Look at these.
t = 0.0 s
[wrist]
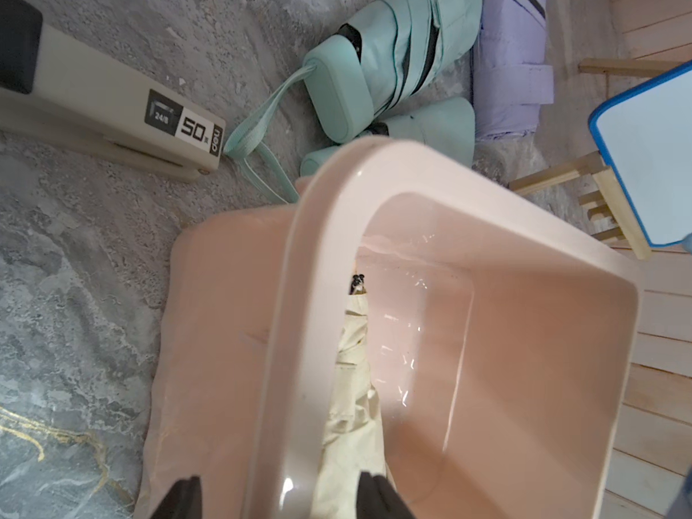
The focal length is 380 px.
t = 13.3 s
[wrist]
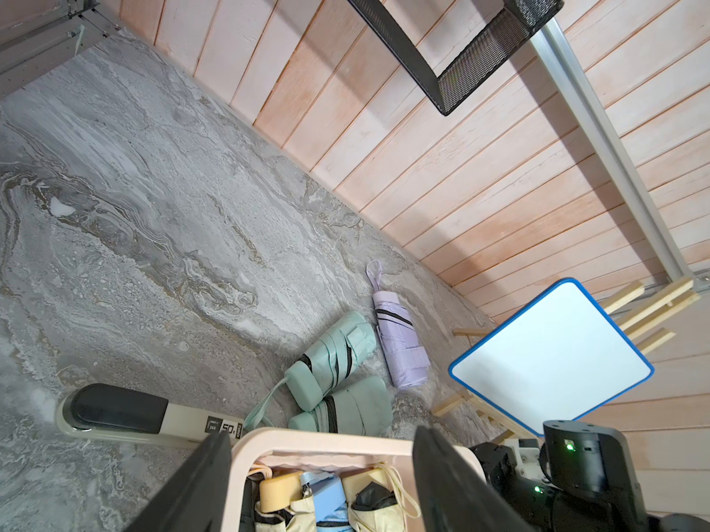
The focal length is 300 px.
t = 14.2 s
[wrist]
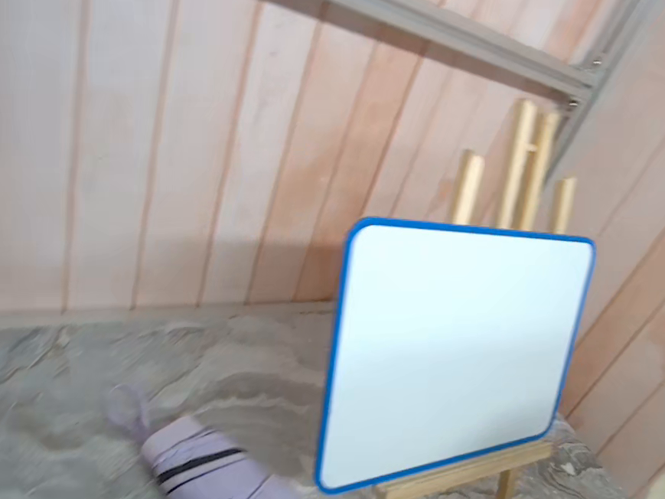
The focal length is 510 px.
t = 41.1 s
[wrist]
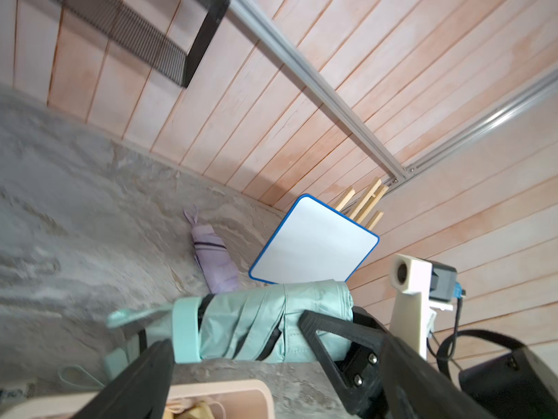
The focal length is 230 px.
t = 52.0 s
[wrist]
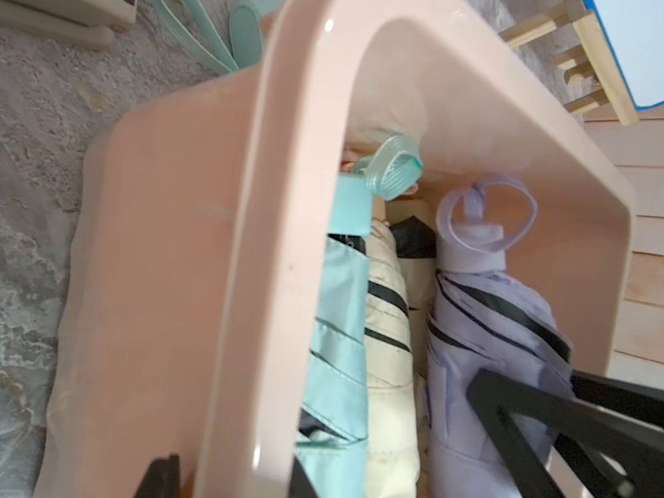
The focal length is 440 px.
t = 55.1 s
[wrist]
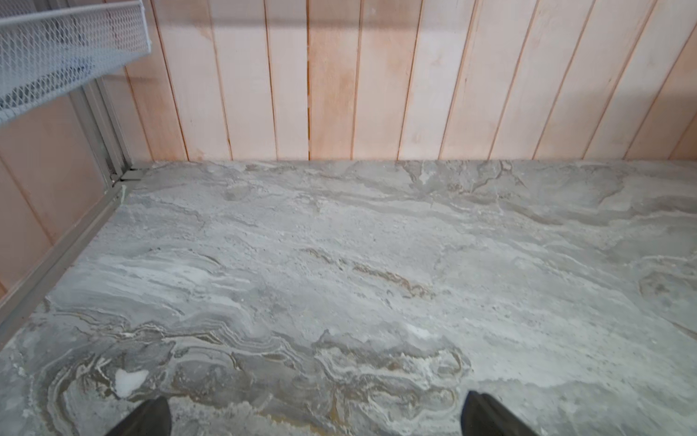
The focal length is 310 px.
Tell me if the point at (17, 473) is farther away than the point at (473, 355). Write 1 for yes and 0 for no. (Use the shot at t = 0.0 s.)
0
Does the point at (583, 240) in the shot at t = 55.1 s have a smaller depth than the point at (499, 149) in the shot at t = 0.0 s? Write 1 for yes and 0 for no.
1
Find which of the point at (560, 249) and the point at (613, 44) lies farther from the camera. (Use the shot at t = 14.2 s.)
point at (613, 44)
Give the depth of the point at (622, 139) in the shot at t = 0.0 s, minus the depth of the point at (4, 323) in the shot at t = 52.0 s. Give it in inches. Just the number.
9.1
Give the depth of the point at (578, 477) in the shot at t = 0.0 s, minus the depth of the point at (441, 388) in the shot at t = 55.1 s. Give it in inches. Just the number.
2.6
